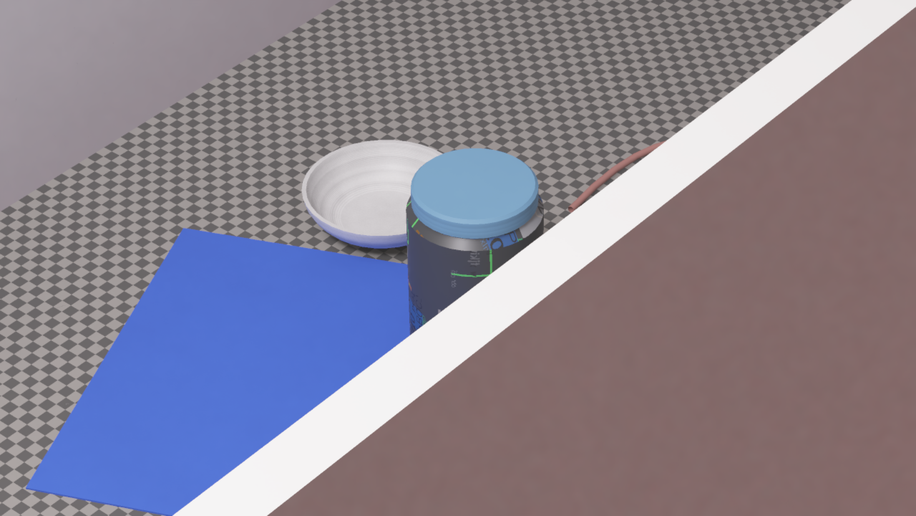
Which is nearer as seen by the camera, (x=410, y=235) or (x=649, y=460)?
(x=649, y=460)

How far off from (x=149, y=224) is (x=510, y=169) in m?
0.317

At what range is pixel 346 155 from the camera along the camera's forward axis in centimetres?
177.2

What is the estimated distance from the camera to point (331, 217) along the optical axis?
68.69 inches

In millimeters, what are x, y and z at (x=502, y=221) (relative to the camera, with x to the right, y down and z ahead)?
(27, -23, 1526)

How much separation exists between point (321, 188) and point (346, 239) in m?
0.070

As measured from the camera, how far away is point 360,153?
177.7cm

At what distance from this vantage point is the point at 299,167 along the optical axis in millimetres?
1807

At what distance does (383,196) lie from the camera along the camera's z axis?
5.804 ft

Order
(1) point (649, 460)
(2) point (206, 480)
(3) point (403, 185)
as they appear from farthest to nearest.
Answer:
(3) point (403, 185)
(2) point (206, 480)
(1) point (649, 460)

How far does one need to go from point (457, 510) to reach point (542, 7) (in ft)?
4.083

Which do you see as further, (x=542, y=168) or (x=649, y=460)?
(x=542, y=168)

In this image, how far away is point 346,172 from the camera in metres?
1.773

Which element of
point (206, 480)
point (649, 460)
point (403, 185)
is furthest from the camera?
point (403, 185)

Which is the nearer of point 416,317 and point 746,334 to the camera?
point 746,334

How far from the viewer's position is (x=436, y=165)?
1.569 m

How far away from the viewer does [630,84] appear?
1.888 meters

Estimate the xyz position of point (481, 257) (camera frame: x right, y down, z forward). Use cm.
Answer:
(1.5, 0.0, 153.4)

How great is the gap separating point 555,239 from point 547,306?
0.029m

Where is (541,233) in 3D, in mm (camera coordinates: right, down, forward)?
(52, -16, 1562)

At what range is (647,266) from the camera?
2.625 ft

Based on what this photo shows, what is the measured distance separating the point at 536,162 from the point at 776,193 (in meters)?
0.957

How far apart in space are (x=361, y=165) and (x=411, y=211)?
0.739ft
